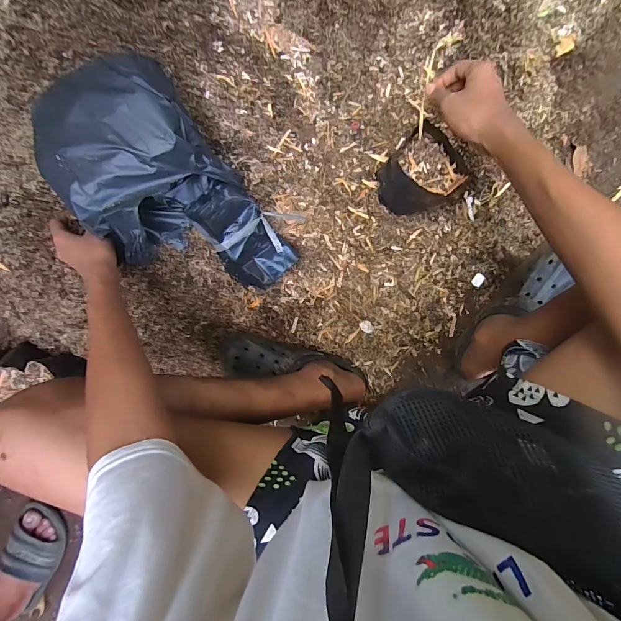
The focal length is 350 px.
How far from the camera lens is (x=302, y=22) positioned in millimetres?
550

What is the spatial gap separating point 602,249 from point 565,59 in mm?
504

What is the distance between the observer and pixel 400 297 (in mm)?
575

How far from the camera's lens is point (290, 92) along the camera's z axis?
0.593 m

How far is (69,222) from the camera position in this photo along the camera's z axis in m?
0.483

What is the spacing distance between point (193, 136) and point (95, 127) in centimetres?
10.9

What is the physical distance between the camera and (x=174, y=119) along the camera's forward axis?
0.422m

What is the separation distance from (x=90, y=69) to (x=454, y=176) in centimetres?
46.1

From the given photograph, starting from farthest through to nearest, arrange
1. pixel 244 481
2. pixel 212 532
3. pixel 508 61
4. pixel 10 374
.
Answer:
pixel 10 374 > pixel 508 61 > pixel 244 481 > pixel 212 532

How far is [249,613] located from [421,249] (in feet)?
1.598

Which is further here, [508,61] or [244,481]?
[508,61]

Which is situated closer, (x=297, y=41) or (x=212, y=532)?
(x=212, y=532)

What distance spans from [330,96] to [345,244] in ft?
0.875

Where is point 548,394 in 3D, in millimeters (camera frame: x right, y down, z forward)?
(216, 76, 317)

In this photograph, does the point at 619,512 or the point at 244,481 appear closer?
the point at 619,512

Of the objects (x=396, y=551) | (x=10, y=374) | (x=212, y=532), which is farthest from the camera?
(x=10, y=374)

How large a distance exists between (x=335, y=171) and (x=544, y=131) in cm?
33.2

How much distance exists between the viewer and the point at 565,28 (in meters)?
0.534

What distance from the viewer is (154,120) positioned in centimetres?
41.0

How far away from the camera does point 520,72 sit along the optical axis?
1.606 feet

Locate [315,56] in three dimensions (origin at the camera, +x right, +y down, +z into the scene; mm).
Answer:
(9, -414, 568)

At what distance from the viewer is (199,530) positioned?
0.878ft

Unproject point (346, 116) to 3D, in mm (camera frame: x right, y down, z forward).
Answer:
(60, -326, 587)
